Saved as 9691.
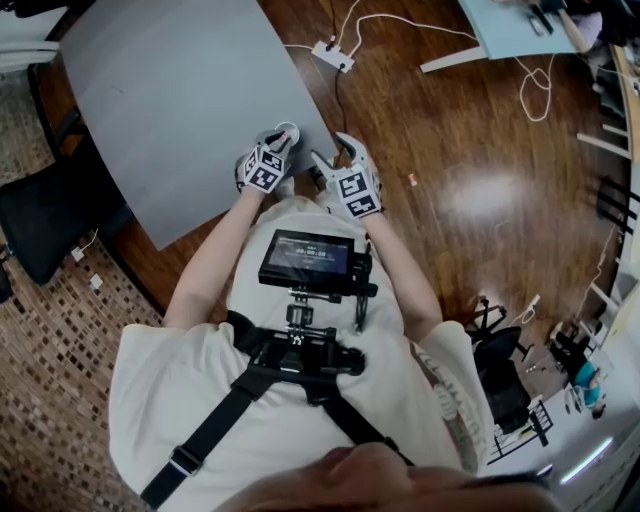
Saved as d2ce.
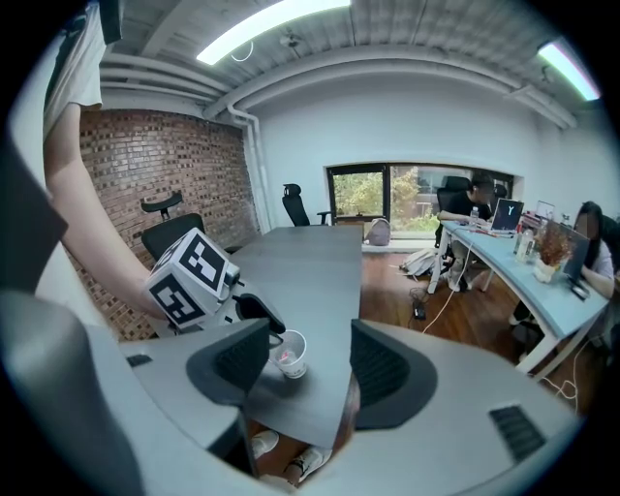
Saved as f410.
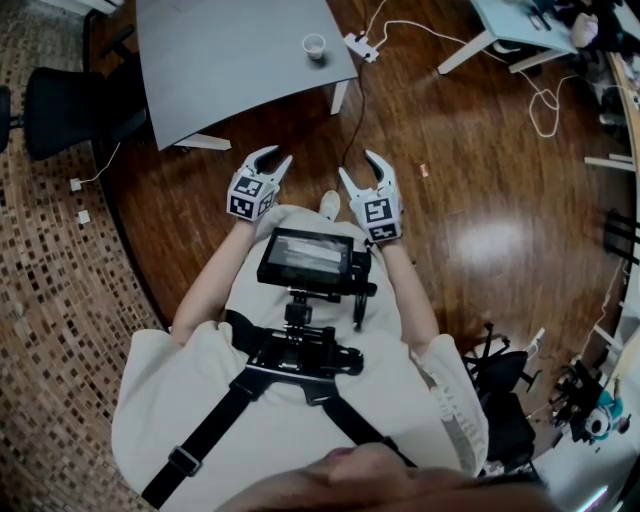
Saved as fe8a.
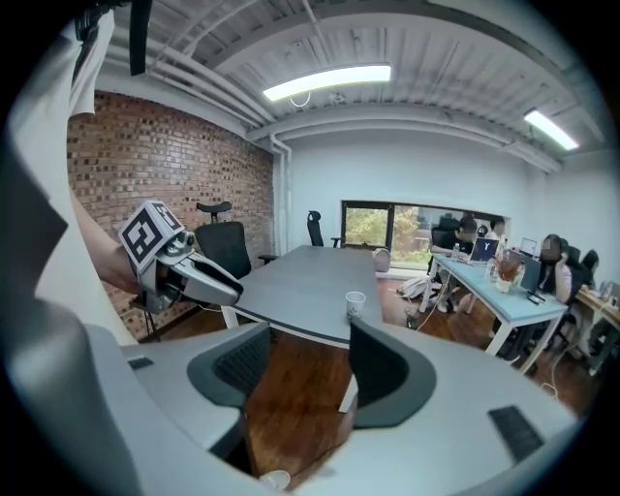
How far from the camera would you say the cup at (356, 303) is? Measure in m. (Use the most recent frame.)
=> 0.48 meters.
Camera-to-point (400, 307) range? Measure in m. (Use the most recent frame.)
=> 1.58 meters.
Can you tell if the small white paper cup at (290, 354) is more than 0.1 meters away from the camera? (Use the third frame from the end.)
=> Yes.
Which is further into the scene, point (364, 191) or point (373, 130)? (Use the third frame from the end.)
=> Point (364, 191).
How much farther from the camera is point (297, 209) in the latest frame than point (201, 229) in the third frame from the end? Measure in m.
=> 1.63 meters.
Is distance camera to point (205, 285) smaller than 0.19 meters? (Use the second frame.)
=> Yes.
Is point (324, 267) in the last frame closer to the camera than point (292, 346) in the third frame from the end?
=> No.
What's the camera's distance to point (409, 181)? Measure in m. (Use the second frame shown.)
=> 1.82 meters.
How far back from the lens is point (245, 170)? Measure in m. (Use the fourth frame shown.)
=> 1.99 meters.
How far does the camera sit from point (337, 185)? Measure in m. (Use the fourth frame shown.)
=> 2.36 meters.
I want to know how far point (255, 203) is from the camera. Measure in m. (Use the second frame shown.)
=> 2.47 meters.
